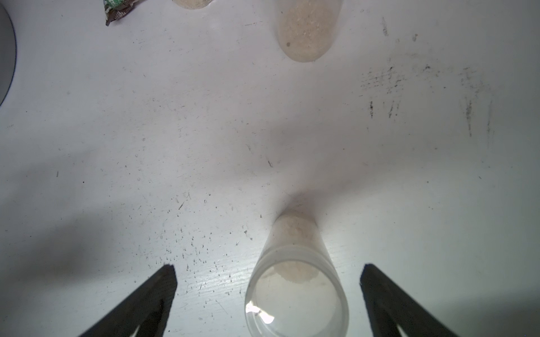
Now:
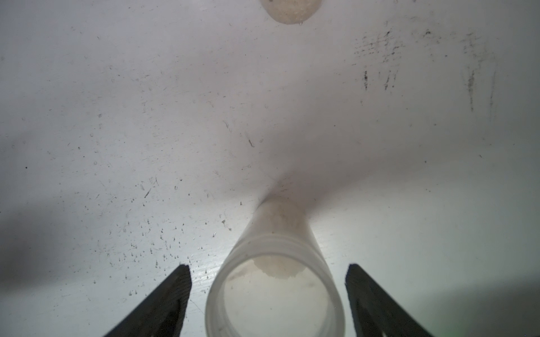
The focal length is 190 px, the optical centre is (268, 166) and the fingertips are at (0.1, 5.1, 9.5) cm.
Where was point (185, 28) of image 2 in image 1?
[215, 67]
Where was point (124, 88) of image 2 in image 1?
[164, 117]
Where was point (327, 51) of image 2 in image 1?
[337, 84]
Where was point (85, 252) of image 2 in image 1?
[128, 255]
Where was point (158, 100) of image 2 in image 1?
[192, 127]
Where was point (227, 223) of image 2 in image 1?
[249, 233]
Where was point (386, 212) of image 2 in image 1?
[392, 227]
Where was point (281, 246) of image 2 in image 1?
[299, 254]
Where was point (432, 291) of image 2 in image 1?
[436, 302]
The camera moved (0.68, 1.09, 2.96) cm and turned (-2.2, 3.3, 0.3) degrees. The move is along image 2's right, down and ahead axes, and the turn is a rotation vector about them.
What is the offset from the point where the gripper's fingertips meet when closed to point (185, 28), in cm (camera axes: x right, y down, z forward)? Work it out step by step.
In image 1: (215, 67)
Lens distortion: small
With the camera's turn undone = (215, 67) rotated by (2.2, -3.3, -0.3) degrees = (201, 56)
Parallax in y = 56 - 28 = 28 px
Pixels from centre = 56 - 166 = -110 px
Depth = (focal length · move down - pixels from centre · move ahead) / parallax = (190 · 1.09 - (-110) · 2.96) / 28 = (207.1 - (-325.6)) / 28 = 532.7 / 28 = 19.0 cm
Right of the camera ≈ -8.3 cm
Down from the camera ≈ -12.9 cm
Offset = (right, down, depth) - fingertips = (-8.3, -12.9, 19.0) - (0.1, 5.1, 9.5) = (-8.4, -18.0, 9.5) cm
Would the fingertips close on that exact spot? no
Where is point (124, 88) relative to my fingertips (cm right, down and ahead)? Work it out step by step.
In image 1: (164, 117)
Lens distortion: small
With the camera's turn undone = (164, 117) rotated by (2.2, -3.3, -0.3) degrees = (148, 108)
Parallax in x = 148 - 124 = 24 px
Pixels from centre = 148 - 268 = -120 px
Depth = (focal length · move right - pixels from centre · move ahead) / parallax = (190 · 0.68 - (-120) · 2.96) / 24 = (129.2 - (-355.2)) / 24 = 484.4 / 24 = 20.2 cm
Right of the camera ≈ -15.4 cm
Down from the camera ≈ -7.7 cm
Offset = (right, down, depth) - fingertips = (-15.4, -7.7, 20.2) - (0.1, 5.1, 9.5) = (-15.5, -12.8, 10.7) cm
Would the fingertips close on that exact spot? no
